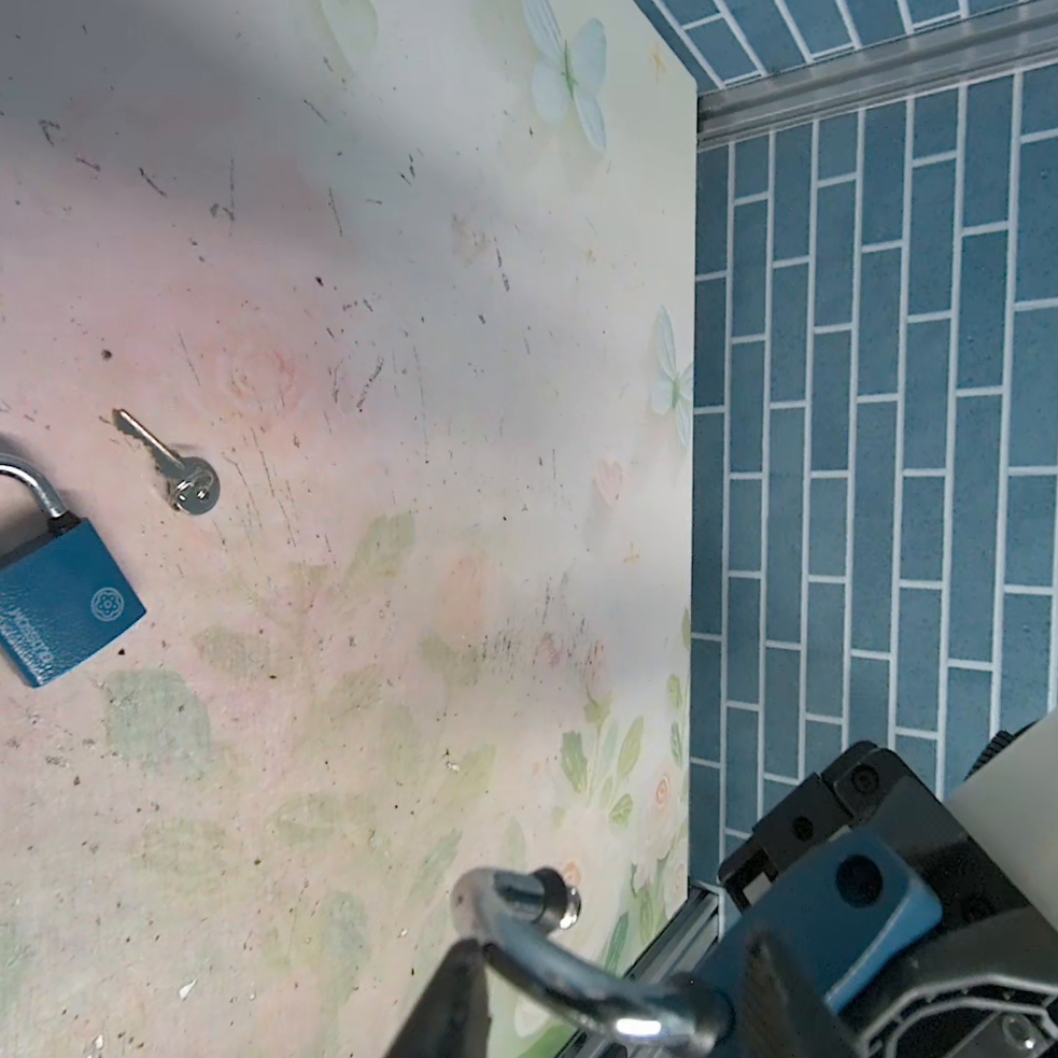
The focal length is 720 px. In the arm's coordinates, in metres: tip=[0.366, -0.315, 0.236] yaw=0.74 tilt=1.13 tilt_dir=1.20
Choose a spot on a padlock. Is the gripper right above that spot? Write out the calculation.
Padlock: pixel (56, 603)
Going straight down, the gripper lands at: (547, 949)
Offset right in the picture: about 0.036 m (measured in the arm's xy plane; from this camera angle, the point appears left of the landing spot)
Offset up in the picture: about 0.029 m
Picture right, in the arm's axes = (cos(yaw), sin(yaw)) = (cos(0.74), sin(0.74)) = (0.738, 0.674)
Picture up, in the arm's axes = (-sin(yaw), cos(yaw)) = (-0.674, 0.738)
Move = offset right * picture right + offset up * picture up = 0.036 * (0.738, 0.674) + 0.029 * (-0.674, 0.738) = (0.007, 0.046) m
Target = tip + move = (0.366, -0.315) + (0.007, 0.046) = (0.373, -0.269) m
Length of the move = sqrt(0.007^2 + 0.046^2) = 0.047 m
Lined up (within 0.02 m)? 0.047 >= 0.02, so no
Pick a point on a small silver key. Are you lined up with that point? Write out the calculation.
Small silver key: pixel (193, 477)
Going straight down, the gripper lands at: (547, 949)
Offset right in the picture: about 0.083 m (measured in the arm's xy plane; from this camera angle, the point appears left of the landing spot)
Offset up in the picture: about 0.066 m
Picture right, in the arm's axes = (cos(yaw), sin(yaw)) = (cos(0.74), sin(0.74)) = (0.738, 0.674)
Picture up, in the arm's axes = (-sin(yaw), cos(yaw)) = (-0.674, 0.738)
Move = offset right * picture right + offset up * picture up = 0.083 * (0.738, 0.674) + 0.066 * (-0.674, 0.738) = (0.017, 0.105) m
Target = tip + move = (0.366, -0.315) + (0.017, 0.105) = (0.383, -0.210) m
Length of the move = sqrt(0.017^2 + 0.105^2) = 0.106 m
Lined up (within 0.02 m)? 0.106 >= 0.02, so no
